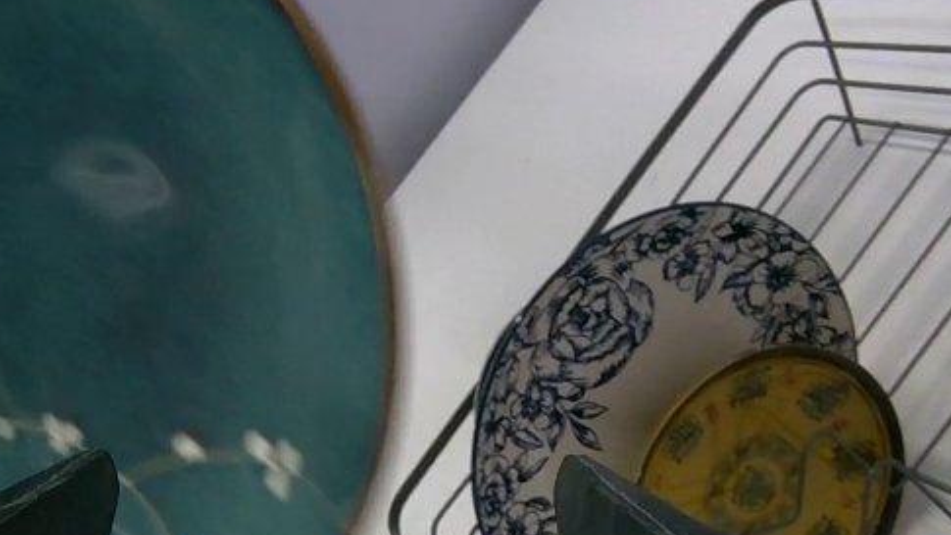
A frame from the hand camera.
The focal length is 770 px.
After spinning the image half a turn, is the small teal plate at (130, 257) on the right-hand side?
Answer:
yes
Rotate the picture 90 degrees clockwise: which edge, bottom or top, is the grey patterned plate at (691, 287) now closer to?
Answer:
bottom
